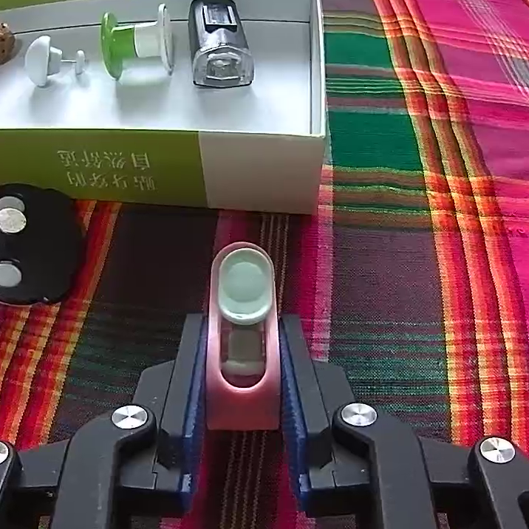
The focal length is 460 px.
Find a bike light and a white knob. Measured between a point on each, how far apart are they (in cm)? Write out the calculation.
Bike light: pixel (223, 45), depth: about 19.1 cm
White knob: pixel (48, 60), depth: about 20.6 cm
Gap across the image: about 8.9 cm
Depth gap = 20.6 - 19.1 = 1.5 cm
Straight-line distance = sqrt(gap across the image^2 + depth gap^2) = sqrt(8.9^2 + 1.5^2) = 9.0 cm
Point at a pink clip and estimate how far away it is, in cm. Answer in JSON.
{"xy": [242, 331], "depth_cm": 11.5}
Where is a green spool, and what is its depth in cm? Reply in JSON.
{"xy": [125, 46], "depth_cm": 20.2}
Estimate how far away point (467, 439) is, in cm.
10.5
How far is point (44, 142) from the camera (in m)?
0.142
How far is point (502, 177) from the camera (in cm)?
16.6
